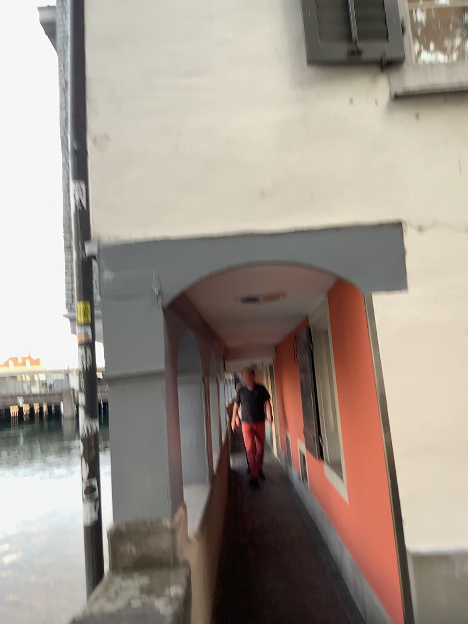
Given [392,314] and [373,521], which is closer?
[392,314]

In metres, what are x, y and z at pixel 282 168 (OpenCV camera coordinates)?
(0.26, -0.77, 2.84)

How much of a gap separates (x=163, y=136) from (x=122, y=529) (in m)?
2.08

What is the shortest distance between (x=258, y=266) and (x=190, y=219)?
0.45 m

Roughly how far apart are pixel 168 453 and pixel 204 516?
1.18 metres

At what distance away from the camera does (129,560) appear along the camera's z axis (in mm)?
2500

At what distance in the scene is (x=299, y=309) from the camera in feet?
15.8

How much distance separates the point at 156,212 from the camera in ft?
9.29

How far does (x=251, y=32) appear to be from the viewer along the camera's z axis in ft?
9.60

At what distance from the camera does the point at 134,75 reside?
292 centimetres

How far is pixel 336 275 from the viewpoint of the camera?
2840 millimetres

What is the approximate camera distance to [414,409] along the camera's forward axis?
2.64 meters

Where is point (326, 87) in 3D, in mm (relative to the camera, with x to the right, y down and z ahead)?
(506, -1227, 2871)

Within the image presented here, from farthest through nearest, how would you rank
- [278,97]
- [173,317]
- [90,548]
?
[173,317] → [278,97] → [90,548]

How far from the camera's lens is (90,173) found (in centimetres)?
287

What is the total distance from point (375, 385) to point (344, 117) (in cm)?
147

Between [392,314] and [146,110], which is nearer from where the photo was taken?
[392,314]

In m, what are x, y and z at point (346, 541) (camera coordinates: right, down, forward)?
(0.77, 1.59, 3.59)

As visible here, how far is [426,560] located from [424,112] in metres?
2.32

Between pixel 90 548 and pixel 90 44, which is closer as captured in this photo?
pixel 90 548

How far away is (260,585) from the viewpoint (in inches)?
156

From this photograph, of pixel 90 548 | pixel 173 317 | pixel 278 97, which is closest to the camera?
pixel 90 548

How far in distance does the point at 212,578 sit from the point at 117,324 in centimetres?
180
